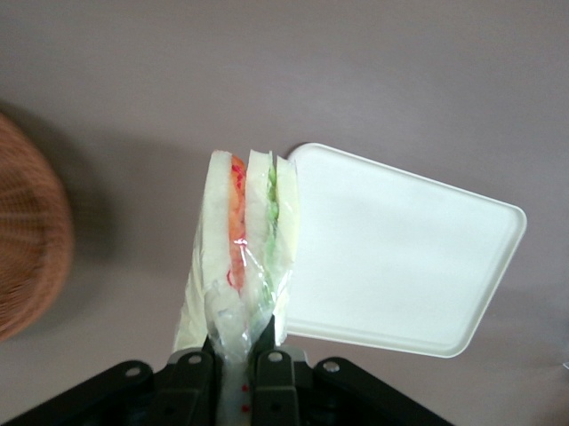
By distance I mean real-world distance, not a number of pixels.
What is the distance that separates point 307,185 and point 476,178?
245 millimetres

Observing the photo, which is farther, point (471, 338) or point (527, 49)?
point (471, 338)

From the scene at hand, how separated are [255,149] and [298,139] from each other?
5.4 centimetres

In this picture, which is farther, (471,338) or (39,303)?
(471,338)

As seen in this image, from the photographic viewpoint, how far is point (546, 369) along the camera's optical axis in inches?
24.20

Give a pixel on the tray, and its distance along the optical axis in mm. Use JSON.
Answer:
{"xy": [391, 253], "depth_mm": 491}

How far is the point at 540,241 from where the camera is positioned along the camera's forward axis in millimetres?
533

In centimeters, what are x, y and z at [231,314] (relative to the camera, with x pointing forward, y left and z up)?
(12.6, 2.0, -3.5)

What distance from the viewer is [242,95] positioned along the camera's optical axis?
40.1cm

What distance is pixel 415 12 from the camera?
0.41 m

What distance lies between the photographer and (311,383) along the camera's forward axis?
109 mm

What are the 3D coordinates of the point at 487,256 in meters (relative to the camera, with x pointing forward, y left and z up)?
(0.523, -0.306, -0.059)

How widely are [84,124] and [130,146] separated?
0.169ft

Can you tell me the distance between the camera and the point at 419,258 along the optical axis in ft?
1.65

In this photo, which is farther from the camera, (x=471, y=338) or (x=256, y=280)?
(x=471, y=338)

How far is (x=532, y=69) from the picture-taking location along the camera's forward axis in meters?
0.45

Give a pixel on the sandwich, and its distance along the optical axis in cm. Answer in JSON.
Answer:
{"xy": [244, 240], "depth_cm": 14.0}

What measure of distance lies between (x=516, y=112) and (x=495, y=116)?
3.1 cm

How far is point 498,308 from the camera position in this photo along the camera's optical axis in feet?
1.82
